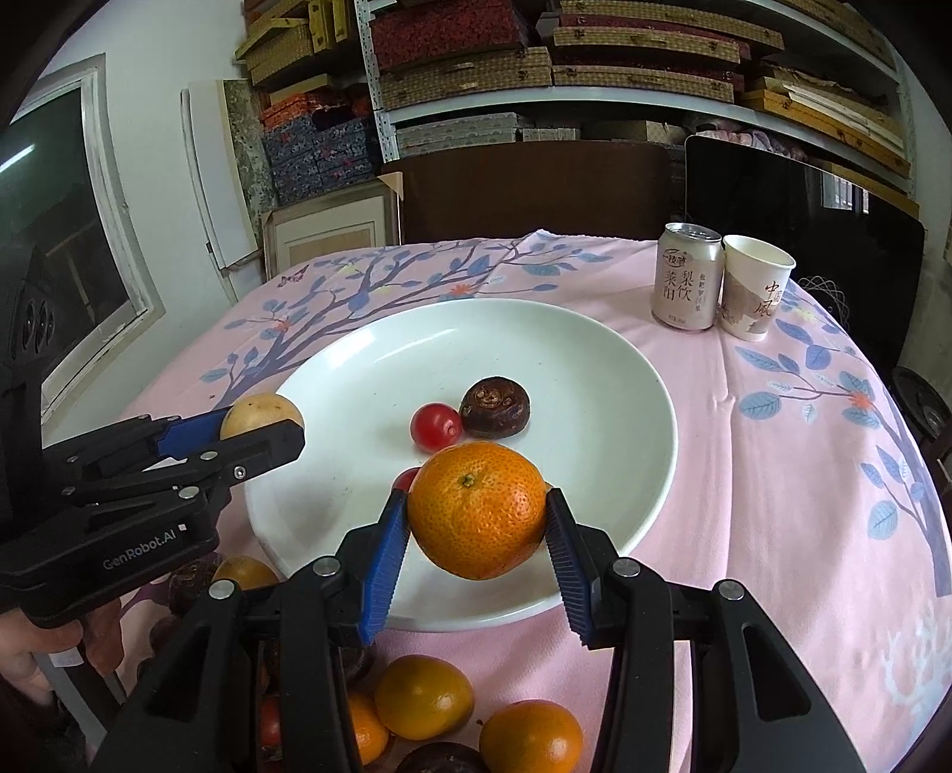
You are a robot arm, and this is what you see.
As seen in the photo, which lies farther from the camera: the orange at (477, 497) or the white plate? -> the white plate
How wide do my fingers need to spread to hold the orange at (477, 497)? -> 1.6 in
depth of the drink can -> 10.1 in
Tell me the distance between the camera and the dark brown fruit at (494, 409). -> 8.2 in
